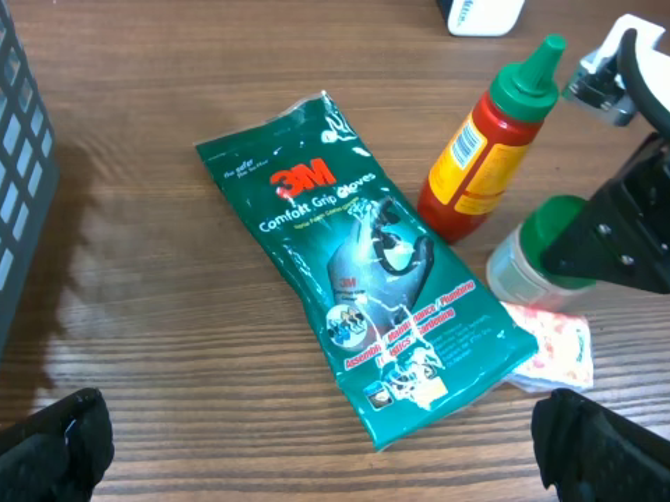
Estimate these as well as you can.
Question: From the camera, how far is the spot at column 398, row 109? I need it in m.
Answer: 0.473 m

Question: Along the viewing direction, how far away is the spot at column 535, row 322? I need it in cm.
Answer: 34.2 cm

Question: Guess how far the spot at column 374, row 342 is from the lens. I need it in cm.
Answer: 32.4 cm

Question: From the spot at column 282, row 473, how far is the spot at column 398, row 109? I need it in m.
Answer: 0.358 m

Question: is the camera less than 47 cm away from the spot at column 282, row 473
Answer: Yes

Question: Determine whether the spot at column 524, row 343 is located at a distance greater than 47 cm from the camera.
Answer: No

